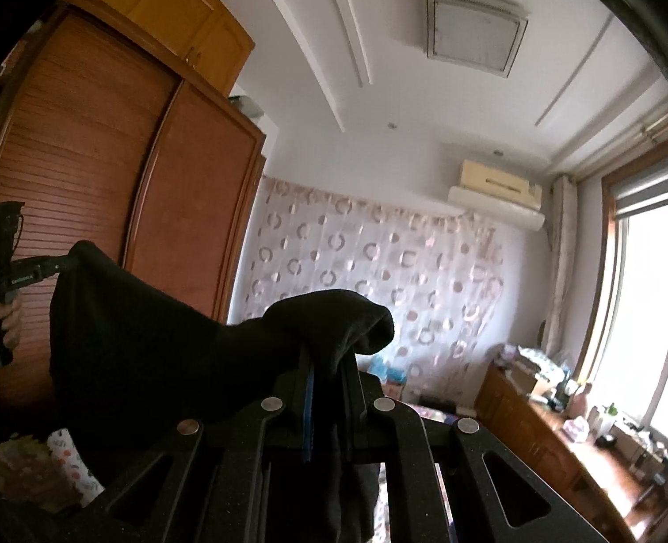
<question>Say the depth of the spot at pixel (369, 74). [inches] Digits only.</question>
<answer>62.6</answer>
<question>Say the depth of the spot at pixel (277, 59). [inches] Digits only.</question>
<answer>60.4</answer>
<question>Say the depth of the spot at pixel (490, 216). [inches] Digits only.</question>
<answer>80.5</answer>
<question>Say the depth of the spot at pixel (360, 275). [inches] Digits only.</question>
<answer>91.0</answer>
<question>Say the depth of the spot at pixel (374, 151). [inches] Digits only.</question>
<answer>92.1</answer>
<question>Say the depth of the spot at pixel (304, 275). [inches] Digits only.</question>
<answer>95.0</answer>
